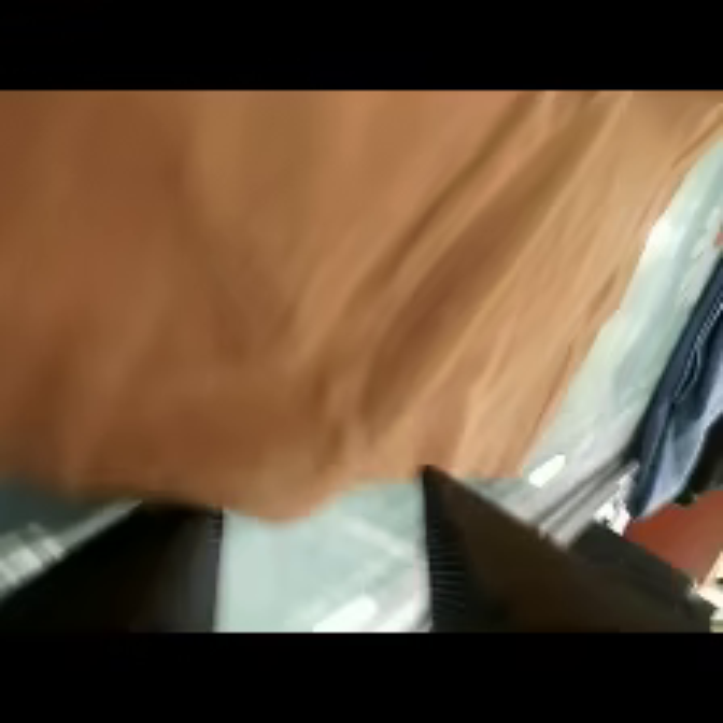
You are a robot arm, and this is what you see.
point <605, 543> depth (from camera) (mm) = 490
front-most of point <666, 308>, point <676, 195> = point <676, 195>
Distance (point <259, 576>, point <321, 601>) (mm) = 42
measured distance point <605, 543> to point <666, 308> (mm) = 176
lens-to-point <130, 153> distance (mm) = 113
